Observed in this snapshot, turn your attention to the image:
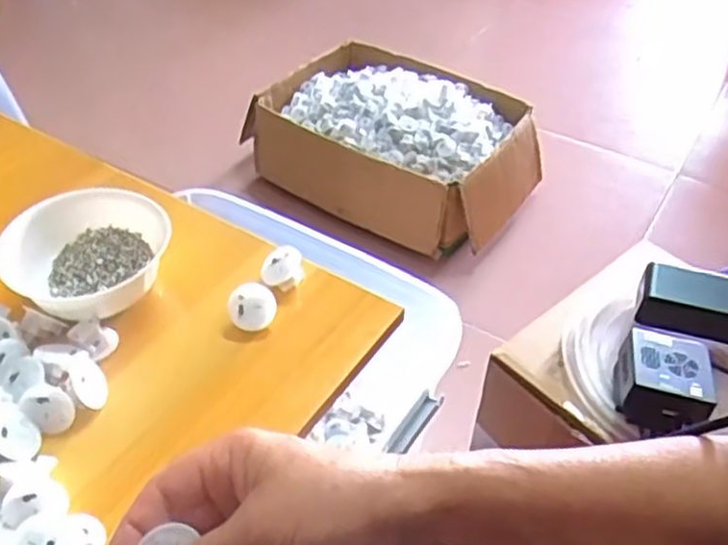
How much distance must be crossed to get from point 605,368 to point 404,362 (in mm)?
303

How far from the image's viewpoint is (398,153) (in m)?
1.21

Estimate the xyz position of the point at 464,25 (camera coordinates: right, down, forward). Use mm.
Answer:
(236, -577, 1766)

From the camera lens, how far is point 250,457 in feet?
1.23

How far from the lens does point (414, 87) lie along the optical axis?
1.30 meters

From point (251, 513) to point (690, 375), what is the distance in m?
0.47

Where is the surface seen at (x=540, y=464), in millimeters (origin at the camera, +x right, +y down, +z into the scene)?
(89, 96, 381)

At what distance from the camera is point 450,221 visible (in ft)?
3.93

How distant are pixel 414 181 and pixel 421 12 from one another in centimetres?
72.5

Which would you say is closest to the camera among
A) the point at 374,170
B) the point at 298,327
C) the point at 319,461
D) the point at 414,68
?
the point at 319,461

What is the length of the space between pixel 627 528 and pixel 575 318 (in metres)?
0.42

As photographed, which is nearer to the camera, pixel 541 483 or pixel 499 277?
pixel 541 483

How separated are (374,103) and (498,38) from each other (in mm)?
647

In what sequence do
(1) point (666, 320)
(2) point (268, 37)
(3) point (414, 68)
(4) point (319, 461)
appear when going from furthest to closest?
(2) point (268, 37), (3) point (414, 68), (1) point (666, 320), (4) point (319, 461)

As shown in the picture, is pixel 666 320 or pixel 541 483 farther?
pixel 666 320

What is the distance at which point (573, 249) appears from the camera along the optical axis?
1356 millimetres

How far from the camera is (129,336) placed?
0.53 m

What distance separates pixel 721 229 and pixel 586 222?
22.3 cm

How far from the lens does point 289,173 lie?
128.4cm

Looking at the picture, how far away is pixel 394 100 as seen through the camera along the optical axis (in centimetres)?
126.2

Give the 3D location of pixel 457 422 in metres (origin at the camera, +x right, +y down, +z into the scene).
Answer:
(0.138, 0.222, 1.125)

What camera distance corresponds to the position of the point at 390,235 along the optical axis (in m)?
1.25
